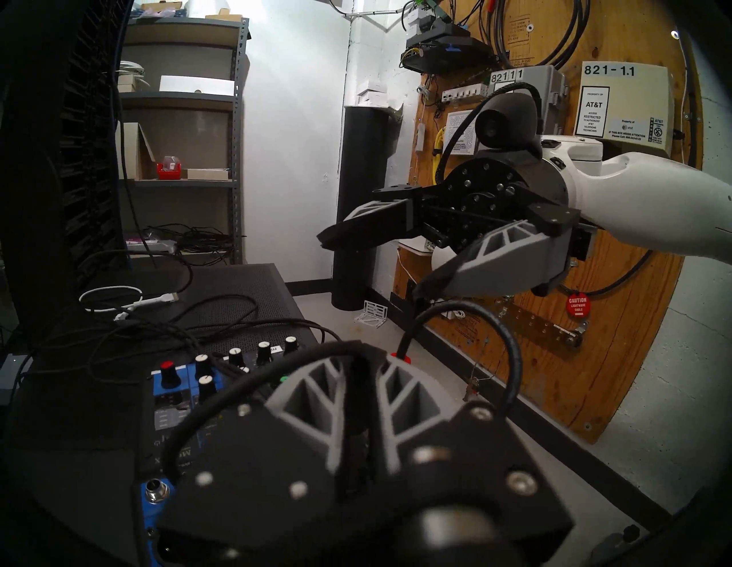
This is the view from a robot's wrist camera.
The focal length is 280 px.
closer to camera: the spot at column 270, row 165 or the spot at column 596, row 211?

the spot at column 596, row 211

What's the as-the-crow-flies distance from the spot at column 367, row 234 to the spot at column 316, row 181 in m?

roughly 1.7 metres

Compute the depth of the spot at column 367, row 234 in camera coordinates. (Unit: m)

roughly 0.2 metres

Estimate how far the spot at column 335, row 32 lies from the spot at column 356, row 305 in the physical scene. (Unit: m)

roughly 1.7 metres

